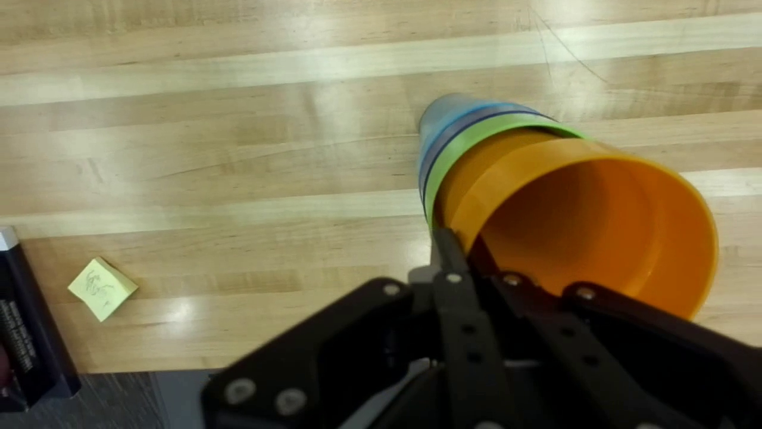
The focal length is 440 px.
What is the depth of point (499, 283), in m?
0.125
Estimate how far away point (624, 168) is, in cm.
19.1
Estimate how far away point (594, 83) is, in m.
0.378
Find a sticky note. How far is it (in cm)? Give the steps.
Position in the image: (102, 286)
Opposite edges: (84, 269), (119, 304)
Span in pixels = √((119 − 84)² + (304 − 269)²) = 49 px
Actual span ≈ 5.0 cm
Depth = focal length × actual span ÷ span in pixels = 440 × 5.0 ÷ 49 = 44.9 cm
